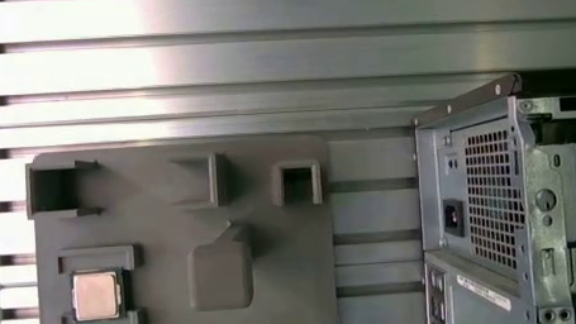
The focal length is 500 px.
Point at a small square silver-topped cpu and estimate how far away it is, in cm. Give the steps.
Pixel: (96, 289)
Endpoints: (72, 296), (120, 296)
Span in the image = 120 − 72 = 48 px
Physical span ≈ 3.4 cm
Distance = focal length × physical span / span in the image = 500 × 3.4 / 48 = 35.4 cm
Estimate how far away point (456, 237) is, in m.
0.344
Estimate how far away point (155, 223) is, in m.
0.370
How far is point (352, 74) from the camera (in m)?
0.387
